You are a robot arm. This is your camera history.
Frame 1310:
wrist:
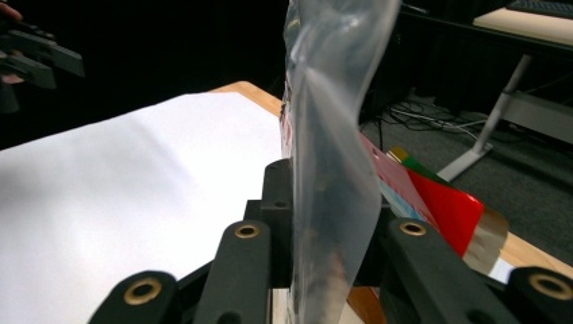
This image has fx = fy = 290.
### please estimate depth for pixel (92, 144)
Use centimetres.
55.1 centimeters

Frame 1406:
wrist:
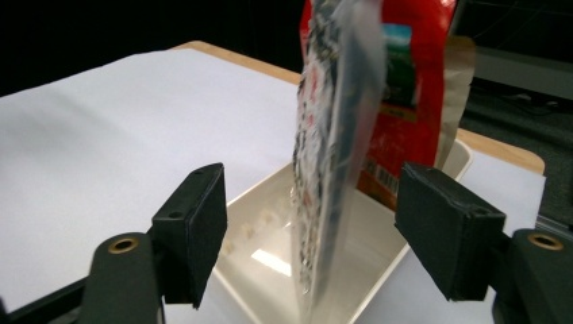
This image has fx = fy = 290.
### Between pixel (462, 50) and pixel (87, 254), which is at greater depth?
Pixel (87, 254)

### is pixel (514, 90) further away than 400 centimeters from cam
No

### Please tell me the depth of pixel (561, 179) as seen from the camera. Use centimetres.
127.9 centimeters

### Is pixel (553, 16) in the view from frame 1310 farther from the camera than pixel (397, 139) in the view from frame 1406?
Yes

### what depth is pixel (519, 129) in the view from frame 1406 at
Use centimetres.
155.1 centimeters

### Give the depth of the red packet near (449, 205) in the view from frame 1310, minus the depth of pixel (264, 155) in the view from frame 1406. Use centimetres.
-23.7 centimeters

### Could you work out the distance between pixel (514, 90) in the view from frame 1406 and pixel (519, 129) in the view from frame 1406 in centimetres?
35.5 centimeters

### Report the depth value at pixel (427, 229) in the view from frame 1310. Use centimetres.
7.3 centimeters

